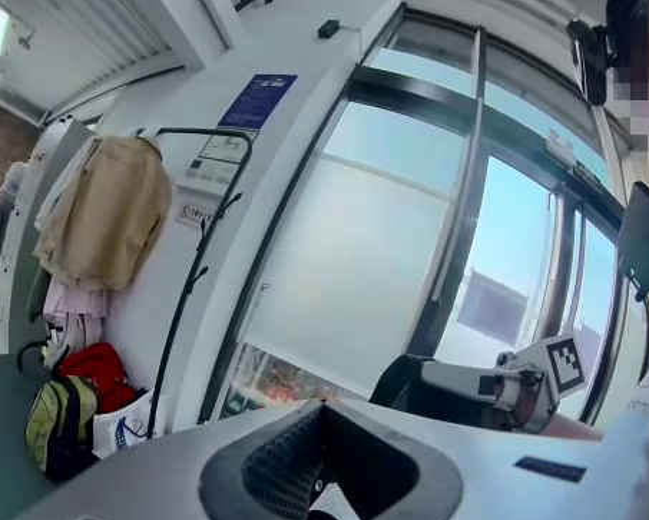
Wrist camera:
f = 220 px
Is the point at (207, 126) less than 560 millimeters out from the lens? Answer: no
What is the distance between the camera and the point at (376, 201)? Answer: 1299 millimeters
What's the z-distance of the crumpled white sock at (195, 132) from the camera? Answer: not in the image
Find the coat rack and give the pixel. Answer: (195, 268)
